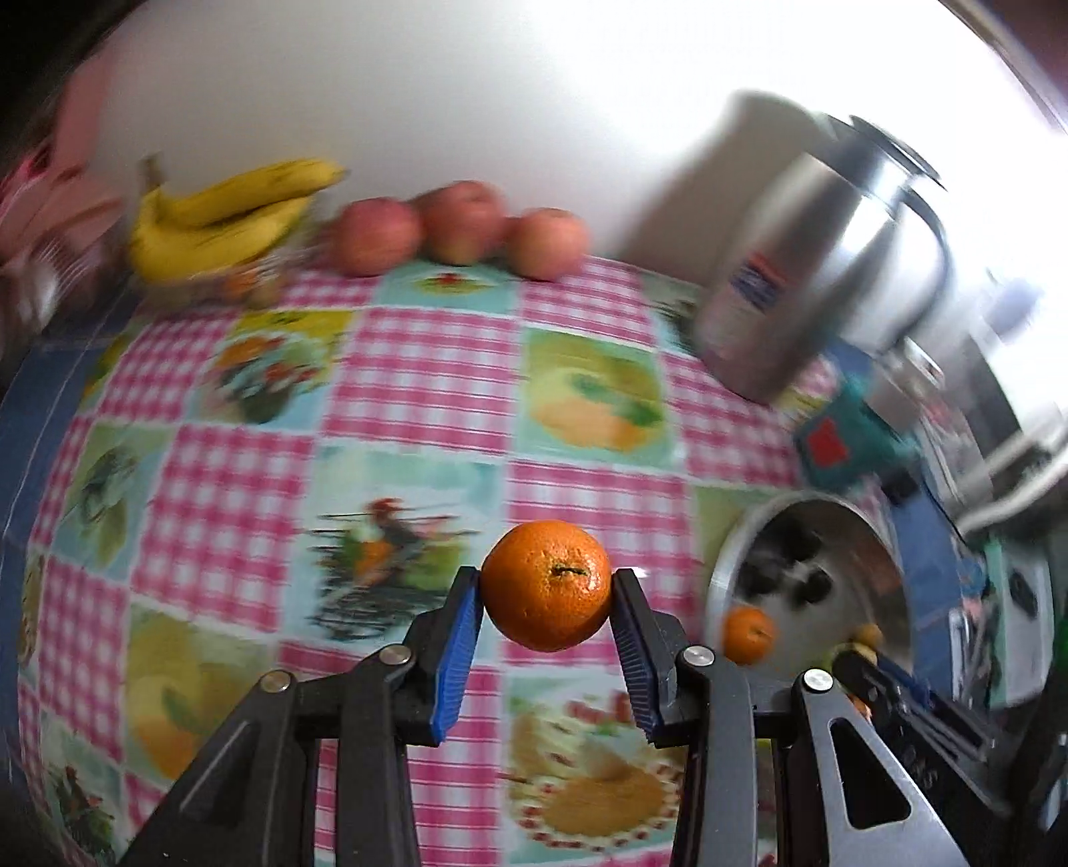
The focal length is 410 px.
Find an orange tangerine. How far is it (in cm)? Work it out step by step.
Pixel: (545, 584)
Edge pixels: (479, 586), (611, 586)
Apparent size = 611 - 479 = 132 px
Physical size ≈ 3.7 cm
Depth = focal length × physical size / apparent size = 410 × 3.7 / 132 = 11.5 cm
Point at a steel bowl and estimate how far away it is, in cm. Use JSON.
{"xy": [733, 567], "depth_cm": 21.5}
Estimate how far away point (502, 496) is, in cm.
24.2
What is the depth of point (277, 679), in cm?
6.1
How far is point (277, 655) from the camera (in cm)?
17.1
